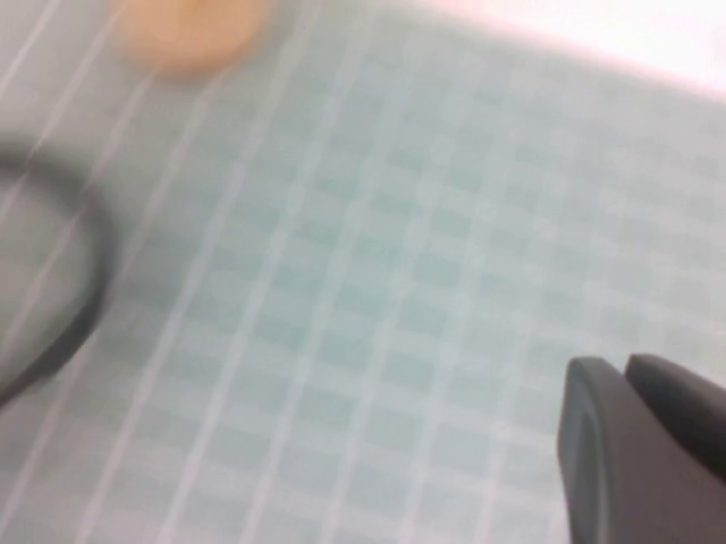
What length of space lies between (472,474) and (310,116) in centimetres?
21.8

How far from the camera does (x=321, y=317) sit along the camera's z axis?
348 millimetres

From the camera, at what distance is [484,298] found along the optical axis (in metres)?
0.363

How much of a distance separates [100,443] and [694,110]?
0.393m

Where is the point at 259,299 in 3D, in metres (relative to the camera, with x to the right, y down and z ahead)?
(-0.048, 0.011, 0.349)

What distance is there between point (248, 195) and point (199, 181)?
28 mm

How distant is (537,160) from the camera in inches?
15.91

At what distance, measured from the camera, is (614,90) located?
0.433 m

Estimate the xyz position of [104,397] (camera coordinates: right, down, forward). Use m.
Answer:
(-0.116, 0.055, 0.320)

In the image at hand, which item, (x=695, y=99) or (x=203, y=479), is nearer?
(x=203, y=479)

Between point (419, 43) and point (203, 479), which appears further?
point (419, 43)

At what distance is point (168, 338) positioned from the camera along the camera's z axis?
0.335 metres

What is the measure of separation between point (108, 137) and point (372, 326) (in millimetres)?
179

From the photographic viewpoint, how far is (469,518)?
0.315 meters

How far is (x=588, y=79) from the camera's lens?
434 millimetres

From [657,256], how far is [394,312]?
0.154m

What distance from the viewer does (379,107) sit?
0.408 meters

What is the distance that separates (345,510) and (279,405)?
0.057 m

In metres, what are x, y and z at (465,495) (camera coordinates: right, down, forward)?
(0.052, 0.101, 0.319)

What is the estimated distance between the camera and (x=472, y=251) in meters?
0.374
